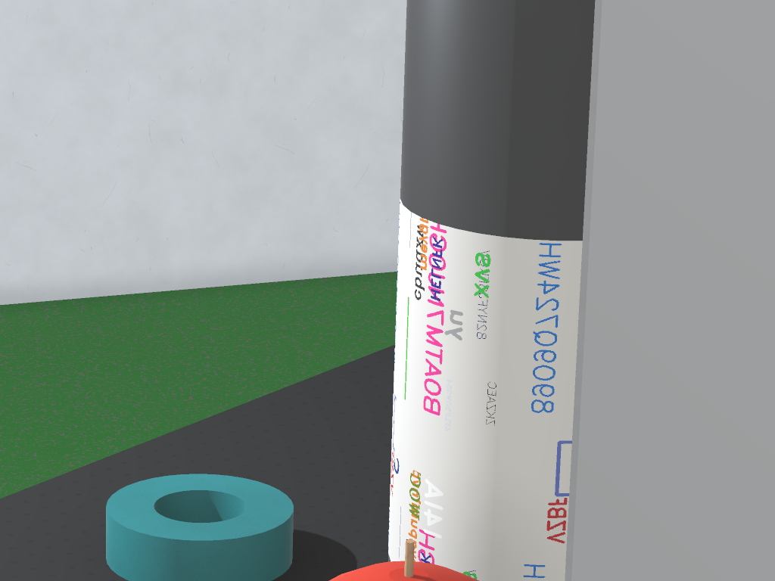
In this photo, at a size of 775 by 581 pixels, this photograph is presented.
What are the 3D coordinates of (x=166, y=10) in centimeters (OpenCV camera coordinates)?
(-26.9, -34.2, 349.3)

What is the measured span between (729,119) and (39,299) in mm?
2913

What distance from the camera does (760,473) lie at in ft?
2.24

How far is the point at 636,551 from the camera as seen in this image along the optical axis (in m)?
0.70

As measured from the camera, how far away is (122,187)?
11.595 feet

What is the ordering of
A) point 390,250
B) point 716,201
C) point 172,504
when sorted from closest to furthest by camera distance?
1. point 716,201
2. point 172,504
3. point 390,250

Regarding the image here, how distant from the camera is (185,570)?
37.97 inches

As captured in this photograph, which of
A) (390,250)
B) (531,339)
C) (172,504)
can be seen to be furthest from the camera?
(390,250)

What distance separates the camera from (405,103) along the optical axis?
2.803 ft

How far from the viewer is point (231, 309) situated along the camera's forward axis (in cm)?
352.9

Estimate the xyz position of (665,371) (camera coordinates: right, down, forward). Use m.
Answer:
(0.067, 0.019, 0.688)

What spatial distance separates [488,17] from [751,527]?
19.3 cm

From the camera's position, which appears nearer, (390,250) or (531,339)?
(531,339)

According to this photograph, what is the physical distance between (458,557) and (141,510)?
164mm

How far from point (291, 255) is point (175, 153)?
21.3 cm

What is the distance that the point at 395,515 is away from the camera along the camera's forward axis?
2.903ft

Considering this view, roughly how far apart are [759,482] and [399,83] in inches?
117.07

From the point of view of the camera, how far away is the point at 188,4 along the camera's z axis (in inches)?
137.87

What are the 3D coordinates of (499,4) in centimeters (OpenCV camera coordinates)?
(3.2, -8.1, 81.1)

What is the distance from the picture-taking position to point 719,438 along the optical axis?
686 mm

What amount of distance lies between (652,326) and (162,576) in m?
0.33

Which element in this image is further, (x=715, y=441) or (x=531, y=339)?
(x=531, y=339)

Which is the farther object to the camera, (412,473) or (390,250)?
(390,250)
